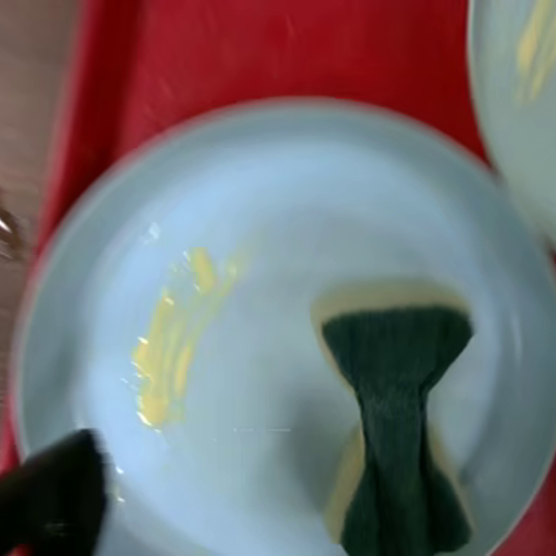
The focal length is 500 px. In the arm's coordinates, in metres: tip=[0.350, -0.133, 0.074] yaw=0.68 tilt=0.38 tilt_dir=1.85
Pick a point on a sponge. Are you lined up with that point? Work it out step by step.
Sponge: at (394, 329)
Where the gripper would land: (294, 344)
Offset right in the picture ≈ 0.028 m
Offset up in the picture ≈ 0.012 m
Picture right, in the arm's axes = (cos(yaw), sin(yaw)) = (cos(0.68), sin(0.68)) = (0.778, 0.629)
Picture up, in the arm's axes = (-sin(yaw), cos(yaw)) = (-0.629, 0.778)
Move = offset right × picture right + offset up × picture up = 0.028 × (0.778, 0.629) + 0.012 × (-0.629, 0.778) = (0.014, 0.027) m
New position = tip + move = (0.350, -0.133) + (0.014, 0.027) = (0.364, -0.106) m
Distance to move = √(0.014² + 0.027²) = 0.030 m
Lined up (within 0.02 m)? 0.030 ≥ 0.02, so no
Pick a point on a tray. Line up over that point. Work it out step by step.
Tray: at (175, 56)
Where the gripper would land: (294, 344)
Offset right in the picture ≈ -0.040 m
Offset up in the picture ≈ 0.100 m
Picture right, in the arm's axes = (cos(yaw), sin(yaw)) = (cos(0.68), sin(0.68)) = (0.778, 0.629)
Picture up, in the arm's axes = (-sin(yaw), cos(yaw)) = (-0.629, 0.778)
Move = offset right × picture right + offset up × picture up = -0.040 × (0.778, 0.629) + 0.100 × (-0.629, 0.778) = (-0.094, 0.053) m
New position = tip + move = (0.350, -0.133) + (-0.094, 0.053) = (0.256, -0.080) m
Distance to move = √((-0.094)² + 0.053²) = 0.108 m
Lined up to begin with (within 0.02 m)? 0.108 ≥ 0.02, so no
